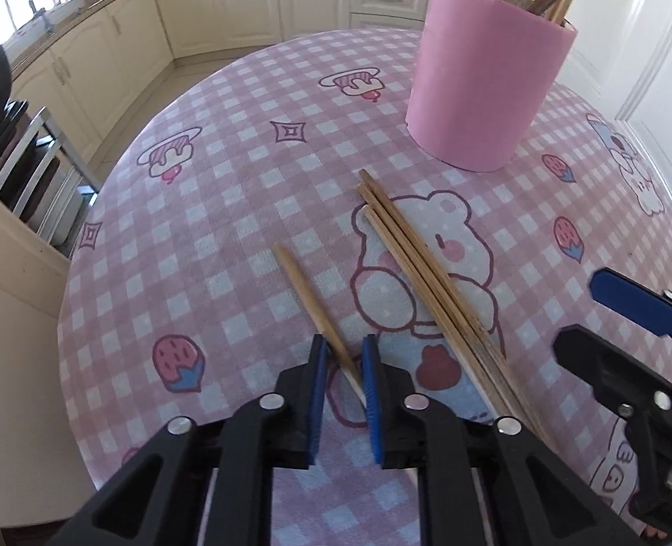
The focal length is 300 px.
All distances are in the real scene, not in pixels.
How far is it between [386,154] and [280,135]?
0.069 metres

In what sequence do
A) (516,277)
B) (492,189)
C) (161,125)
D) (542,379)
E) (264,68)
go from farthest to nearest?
(264,68) > (161,125) > (492,189) > (516,277) > (542,379)

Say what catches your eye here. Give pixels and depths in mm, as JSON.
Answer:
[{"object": "pink cup", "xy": [480, 90], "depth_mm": 117}, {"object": "single bamboo chopstick", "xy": [308, 296], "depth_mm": 135}]

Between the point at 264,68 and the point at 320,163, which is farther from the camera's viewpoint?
the point at 264,68

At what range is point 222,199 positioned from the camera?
0.159 metres

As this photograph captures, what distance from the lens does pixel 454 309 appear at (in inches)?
5.08

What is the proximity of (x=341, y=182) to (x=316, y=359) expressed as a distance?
100mm

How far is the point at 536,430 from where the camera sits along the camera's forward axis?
0.105m

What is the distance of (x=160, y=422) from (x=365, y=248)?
13.0 cm

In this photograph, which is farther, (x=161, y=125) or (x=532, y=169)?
(x=161, y=125)

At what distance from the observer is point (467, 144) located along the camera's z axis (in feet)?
0.495

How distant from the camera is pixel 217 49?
4.742 ft

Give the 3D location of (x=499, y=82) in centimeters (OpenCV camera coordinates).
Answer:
(7.7, -9.1, 10.7)

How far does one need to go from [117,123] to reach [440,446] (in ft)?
6.177

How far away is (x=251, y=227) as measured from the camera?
15.1 centimetres

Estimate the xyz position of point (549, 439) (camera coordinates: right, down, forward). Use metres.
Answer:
(0.103, 0.082, 0.103)

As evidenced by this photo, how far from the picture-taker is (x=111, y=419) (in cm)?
10.8

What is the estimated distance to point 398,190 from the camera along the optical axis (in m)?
0.160
